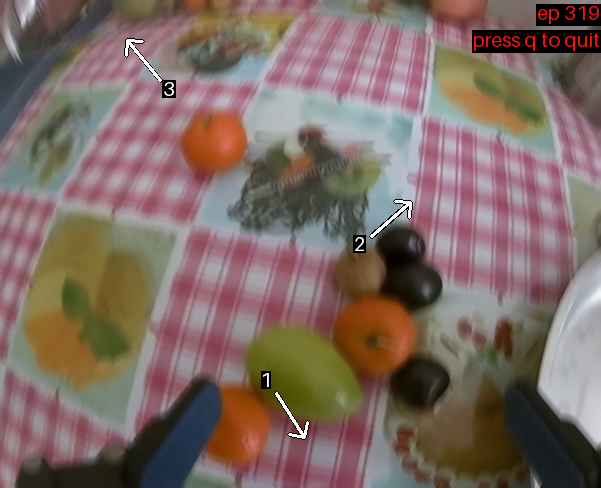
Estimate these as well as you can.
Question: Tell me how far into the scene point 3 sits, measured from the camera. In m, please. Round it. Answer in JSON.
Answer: {"estimate_m": 0.29}

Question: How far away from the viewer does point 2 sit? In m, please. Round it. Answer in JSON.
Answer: {"estimate_m": 0.19}

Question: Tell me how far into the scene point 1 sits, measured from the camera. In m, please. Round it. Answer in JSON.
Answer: {"estimate_m": 0.14}

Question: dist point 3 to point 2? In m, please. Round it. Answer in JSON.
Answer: {"estimate_m": 0.34}

